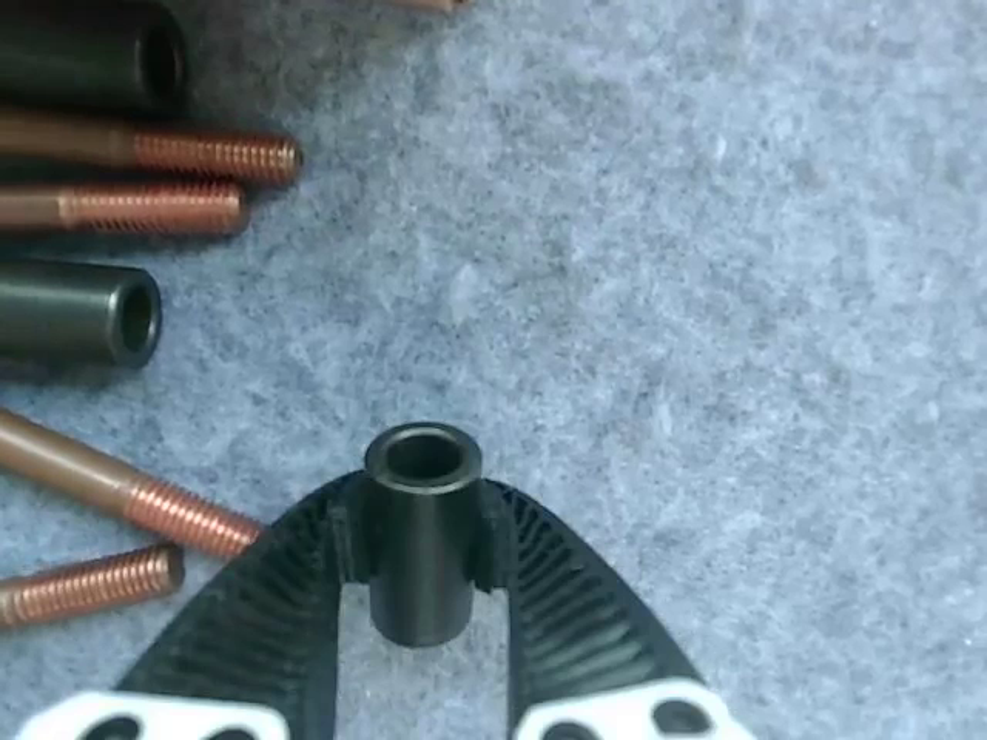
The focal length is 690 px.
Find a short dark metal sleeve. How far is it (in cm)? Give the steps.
Location: (64, 309)
Edge pixels: (75, 359), (82, 264)
Apparent size = √((82 - 75)² + (359 - 264)²) = 95 px
Physical size ≈ 1.7 cm
Depth = focal length × physical size / apparent size = 690 × 1.7 / 95 = 12.3 cm
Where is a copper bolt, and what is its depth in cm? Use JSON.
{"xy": [36, 454], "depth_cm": 12.6}
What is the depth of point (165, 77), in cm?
12.4
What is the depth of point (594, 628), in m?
0.089
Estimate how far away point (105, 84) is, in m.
0.119
